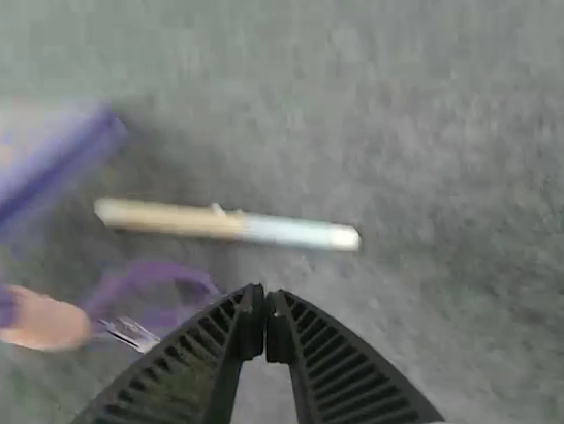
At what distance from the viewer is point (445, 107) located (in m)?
0.28

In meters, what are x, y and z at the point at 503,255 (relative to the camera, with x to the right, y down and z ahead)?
(0.121, 0.024, 0.250)

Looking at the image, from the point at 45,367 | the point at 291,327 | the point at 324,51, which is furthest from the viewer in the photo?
the point at 324,51

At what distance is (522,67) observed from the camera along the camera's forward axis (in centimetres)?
28.2

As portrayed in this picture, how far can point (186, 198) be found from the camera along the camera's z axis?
267 mm

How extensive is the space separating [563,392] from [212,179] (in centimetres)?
21.6

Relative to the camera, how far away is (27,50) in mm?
303

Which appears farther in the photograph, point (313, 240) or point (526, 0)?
point (526, 0)

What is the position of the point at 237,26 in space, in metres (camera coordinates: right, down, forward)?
(-0.029, -0.119, 0.302)

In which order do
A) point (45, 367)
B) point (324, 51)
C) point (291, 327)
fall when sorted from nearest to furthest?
1. point (291, 327)
2. point (45, 367)
3. point (324, 51)

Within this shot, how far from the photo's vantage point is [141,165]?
27.4 cm

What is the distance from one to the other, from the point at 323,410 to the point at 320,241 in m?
0.17

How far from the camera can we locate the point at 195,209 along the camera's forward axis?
0.869 ft

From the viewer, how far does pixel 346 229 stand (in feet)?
0.84

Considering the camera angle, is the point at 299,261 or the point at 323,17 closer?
the point at 299,261

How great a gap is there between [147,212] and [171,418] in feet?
0.64

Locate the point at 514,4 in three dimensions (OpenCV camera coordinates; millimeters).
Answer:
(150, -134, 295)

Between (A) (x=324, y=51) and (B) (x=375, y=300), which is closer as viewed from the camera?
(B) (x=375, y=300)

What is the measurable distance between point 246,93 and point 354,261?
0.12m

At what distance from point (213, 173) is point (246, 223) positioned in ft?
0.12

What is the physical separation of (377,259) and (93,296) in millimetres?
153

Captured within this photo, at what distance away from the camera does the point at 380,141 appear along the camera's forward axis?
272 millimetres

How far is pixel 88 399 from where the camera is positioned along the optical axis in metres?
0.24
